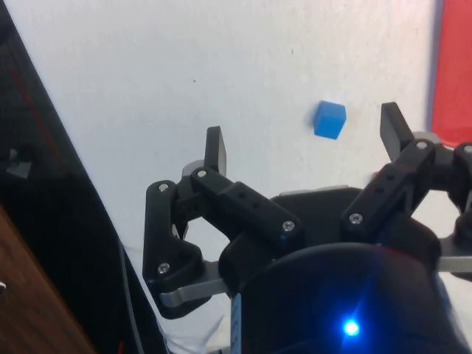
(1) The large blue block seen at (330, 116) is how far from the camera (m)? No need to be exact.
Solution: 0.50 meters
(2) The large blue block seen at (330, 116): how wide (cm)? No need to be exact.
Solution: 4 centimeters
